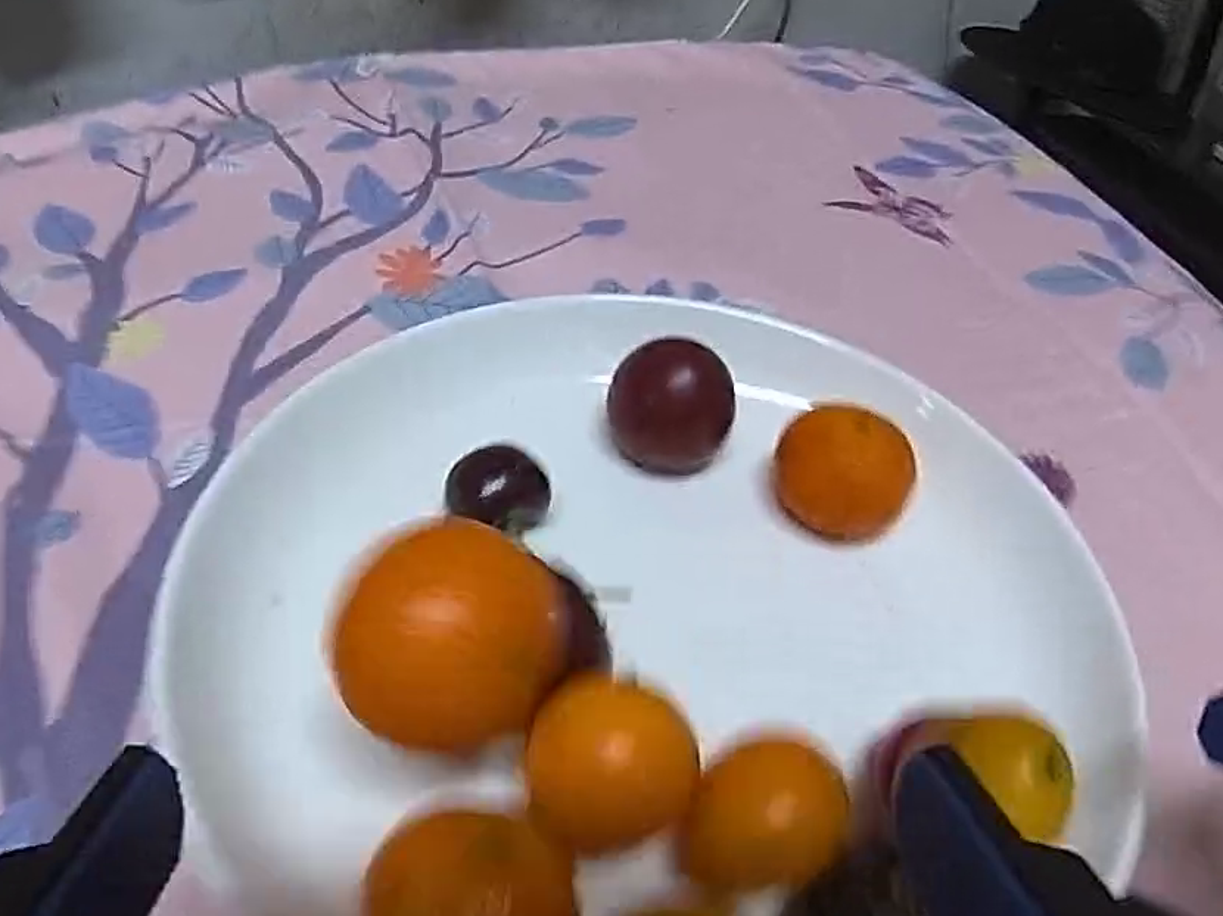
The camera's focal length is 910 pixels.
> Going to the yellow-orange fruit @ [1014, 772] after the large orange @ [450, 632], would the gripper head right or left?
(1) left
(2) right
2
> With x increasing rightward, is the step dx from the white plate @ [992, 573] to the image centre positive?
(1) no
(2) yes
1
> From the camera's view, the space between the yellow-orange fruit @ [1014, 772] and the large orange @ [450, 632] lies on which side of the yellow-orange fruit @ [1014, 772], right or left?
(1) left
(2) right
1
